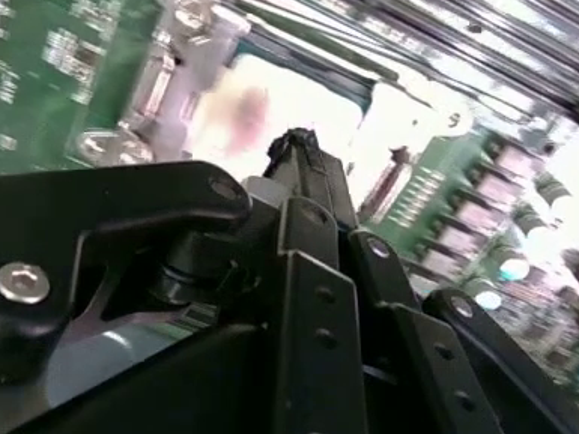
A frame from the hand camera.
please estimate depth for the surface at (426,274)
Maybe 8.0 in.
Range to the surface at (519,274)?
Its depth is about 7.9 in.
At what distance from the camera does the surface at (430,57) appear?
Close to 6.7 in.
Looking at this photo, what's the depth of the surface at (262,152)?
Approximately 7.0 in.
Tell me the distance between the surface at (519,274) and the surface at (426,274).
About 1.2 in, straight-line.
